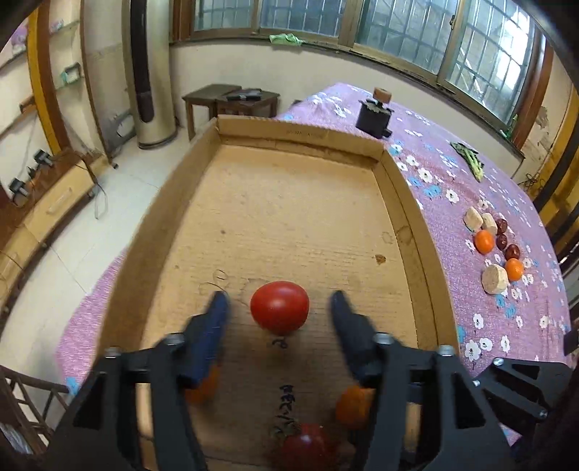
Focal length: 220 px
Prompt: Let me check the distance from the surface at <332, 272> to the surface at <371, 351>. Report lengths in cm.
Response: 9.0cm

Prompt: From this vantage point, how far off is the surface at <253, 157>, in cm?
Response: It's roughly 23.5cm from the lens.

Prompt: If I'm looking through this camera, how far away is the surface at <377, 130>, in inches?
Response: The camera is 13.2in from the surface at <377, 130>.

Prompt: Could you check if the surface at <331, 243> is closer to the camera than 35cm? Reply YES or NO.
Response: YES

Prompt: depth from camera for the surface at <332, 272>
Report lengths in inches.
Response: 6.3in or so.

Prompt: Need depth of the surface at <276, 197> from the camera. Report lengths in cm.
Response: Estimated at 20.0cm.

